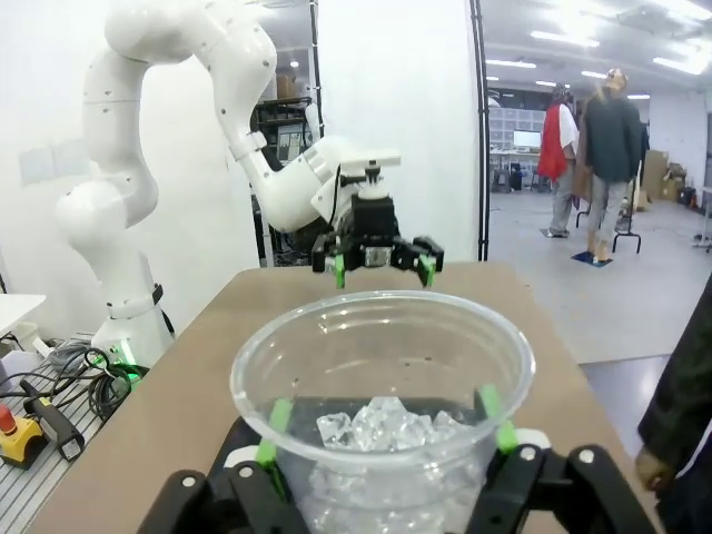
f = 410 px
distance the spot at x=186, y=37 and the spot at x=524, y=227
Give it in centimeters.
Straight-line distance, the spot at x=186, y=37 to the spot at x=524, y=227: 444.4 centimeters.
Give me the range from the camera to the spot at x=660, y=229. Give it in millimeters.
The z-distance from the camera to the spot at x=660, y=229 is 3968 millimeters.
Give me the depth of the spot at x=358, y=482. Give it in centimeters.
The distance from the camera to the spot at x=358, y=482 is 9.9 centimeters.
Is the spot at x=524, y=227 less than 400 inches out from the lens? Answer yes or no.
Yes.
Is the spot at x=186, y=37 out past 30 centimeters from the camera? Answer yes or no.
Yes.
